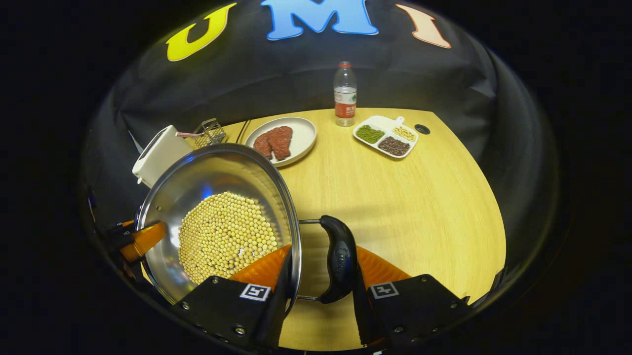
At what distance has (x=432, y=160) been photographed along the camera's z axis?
32.7cm

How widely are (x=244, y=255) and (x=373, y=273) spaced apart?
155 millimetres

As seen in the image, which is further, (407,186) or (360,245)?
(407,186)

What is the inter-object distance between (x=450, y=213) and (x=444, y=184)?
0.271 feet

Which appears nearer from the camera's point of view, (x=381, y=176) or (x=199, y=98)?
(x=381, y=176)

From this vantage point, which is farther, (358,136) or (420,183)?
(358,136)

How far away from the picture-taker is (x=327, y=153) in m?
0.391

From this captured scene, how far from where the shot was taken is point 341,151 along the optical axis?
38.8 centimetres

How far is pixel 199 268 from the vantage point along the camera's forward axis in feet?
0.490

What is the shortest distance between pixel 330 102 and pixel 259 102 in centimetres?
26.0

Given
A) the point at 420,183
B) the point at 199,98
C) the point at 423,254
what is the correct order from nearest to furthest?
the point at 423,254, the point at 420,183, the point at 199,98

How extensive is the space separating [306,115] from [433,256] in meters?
0.580

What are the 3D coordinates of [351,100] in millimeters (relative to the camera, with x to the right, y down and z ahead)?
(91, -246, 368)

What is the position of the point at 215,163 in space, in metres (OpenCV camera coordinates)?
(-0.146, -0.029, 0.193)

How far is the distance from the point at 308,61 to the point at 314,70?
1.76 inches

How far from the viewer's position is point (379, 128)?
1.324ft

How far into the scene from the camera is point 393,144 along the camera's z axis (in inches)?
14.26

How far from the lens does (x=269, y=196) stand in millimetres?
180

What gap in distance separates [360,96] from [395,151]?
11.62 inches

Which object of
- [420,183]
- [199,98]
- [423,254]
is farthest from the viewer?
[199,98]

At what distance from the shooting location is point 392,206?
11.00 inches

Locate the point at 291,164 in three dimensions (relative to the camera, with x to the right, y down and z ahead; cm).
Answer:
(-6.4, -4.6, 38.4)

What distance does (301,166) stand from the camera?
1.230 feet
